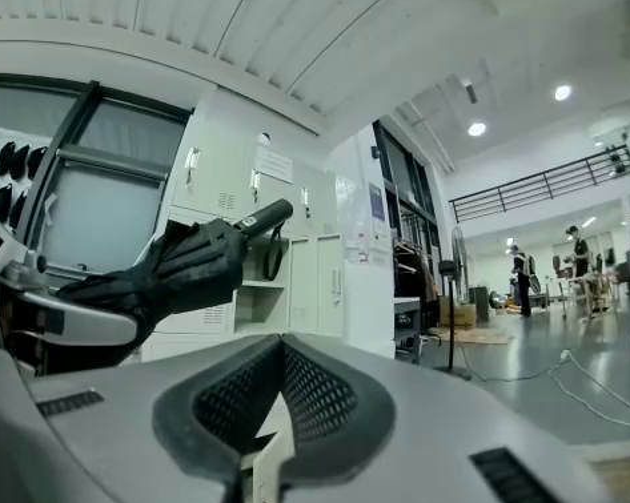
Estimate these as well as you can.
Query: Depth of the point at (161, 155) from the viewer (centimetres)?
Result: about 125.8 cm
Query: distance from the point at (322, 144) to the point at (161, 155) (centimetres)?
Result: about 159.4 cm
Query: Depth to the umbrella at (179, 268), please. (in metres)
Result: about 0.172 m
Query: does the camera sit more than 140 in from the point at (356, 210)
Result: no
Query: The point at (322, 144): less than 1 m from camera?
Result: no
